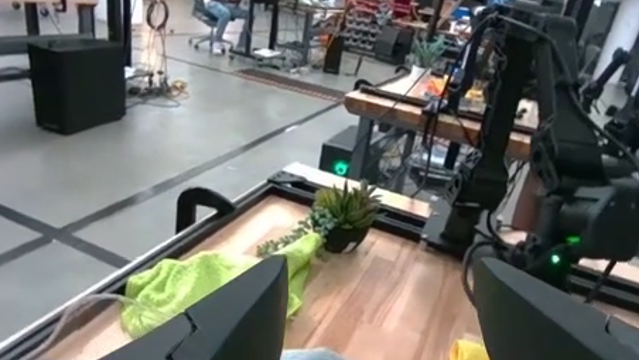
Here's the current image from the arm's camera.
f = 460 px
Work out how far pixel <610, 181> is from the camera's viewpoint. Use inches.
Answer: 20 inches.
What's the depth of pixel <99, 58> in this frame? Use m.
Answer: 3.39 meters.
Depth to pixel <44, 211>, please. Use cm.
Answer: 239 centimeters.
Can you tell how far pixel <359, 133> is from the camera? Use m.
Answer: 1.99 meters.
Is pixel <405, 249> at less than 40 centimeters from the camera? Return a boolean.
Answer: False
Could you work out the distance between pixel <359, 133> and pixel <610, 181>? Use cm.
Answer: 150 centimeters.
